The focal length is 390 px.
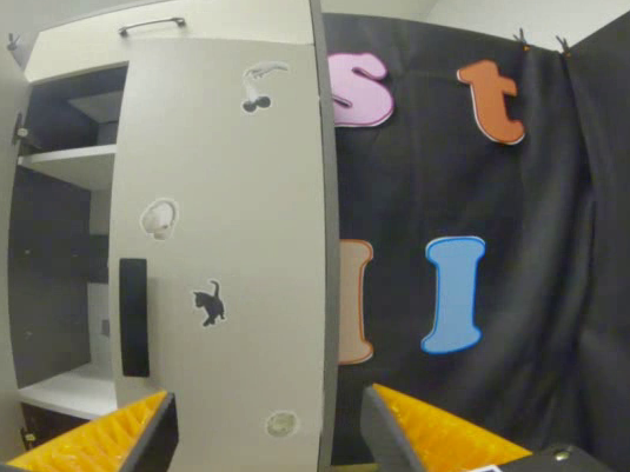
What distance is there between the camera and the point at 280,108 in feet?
1.559

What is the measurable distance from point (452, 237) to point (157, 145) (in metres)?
0.692

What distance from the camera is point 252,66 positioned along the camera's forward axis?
0.479 m

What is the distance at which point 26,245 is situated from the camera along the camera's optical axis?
496 millimetres

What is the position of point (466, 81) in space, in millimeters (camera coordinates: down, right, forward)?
(-473, 431, 903)

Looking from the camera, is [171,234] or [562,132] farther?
[562,132]

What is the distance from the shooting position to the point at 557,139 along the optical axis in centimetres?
89.9

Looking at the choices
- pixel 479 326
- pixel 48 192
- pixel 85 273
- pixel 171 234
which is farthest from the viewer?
pixel 479 326

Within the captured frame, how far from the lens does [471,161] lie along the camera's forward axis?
0.879 metres

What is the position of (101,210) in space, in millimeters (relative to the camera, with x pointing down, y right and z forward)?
(-66, -464, 731)

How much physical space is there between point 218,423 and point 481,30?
2.162 metres

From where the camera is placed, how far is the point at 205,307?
0.442 m

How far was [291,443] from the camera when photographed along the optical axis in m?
0.433

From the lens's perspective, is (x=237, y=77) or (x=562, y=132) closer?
(x=237, y=77)

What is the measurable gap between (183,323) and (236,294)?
79 mm

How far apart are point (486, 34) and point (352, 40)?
1.557 feet

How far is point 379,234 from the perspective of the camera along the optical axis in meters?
0.852

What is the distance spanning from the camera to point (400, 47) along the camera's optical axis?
905mm

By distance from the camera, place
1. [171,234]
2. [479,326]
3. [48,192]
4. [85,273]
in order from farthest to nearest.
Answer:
[479,326] > [85,273] > [48,192] > [171,234]

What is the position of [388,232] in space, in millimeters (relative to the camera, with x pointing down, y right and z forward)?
(-9, 168, 853)

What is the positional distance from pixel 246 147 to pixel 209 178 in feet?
0.217

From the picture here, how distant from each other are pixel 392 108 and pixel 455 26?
1604 mm

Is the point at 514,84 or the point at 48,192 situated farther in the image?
the point at 514,84
